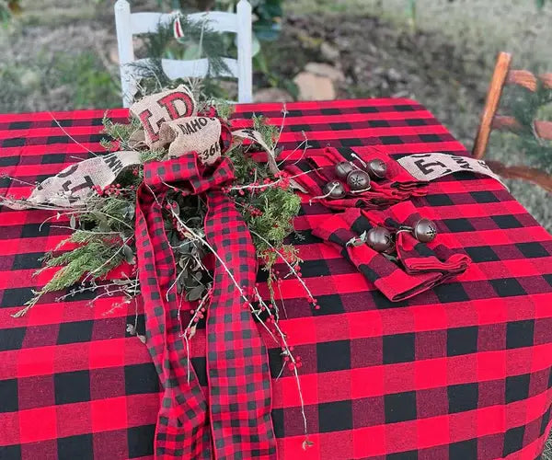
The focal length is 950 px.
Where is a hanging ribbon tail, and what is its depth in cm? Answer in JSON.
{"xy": [168, 334], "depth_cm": 171.5}
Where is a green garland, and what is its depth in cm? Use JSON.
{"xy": [189, 212], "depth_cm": 192.9}
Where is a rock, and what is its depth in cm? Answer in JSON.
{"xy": [315, 86], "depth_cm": 446.9}
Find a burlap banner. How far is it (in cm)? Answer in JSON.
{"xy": [78, 181], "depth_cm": 192.1}
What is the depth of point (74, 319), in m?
1.736
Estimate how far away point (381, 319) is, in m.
1.779
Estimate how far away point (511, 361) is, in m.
1.835
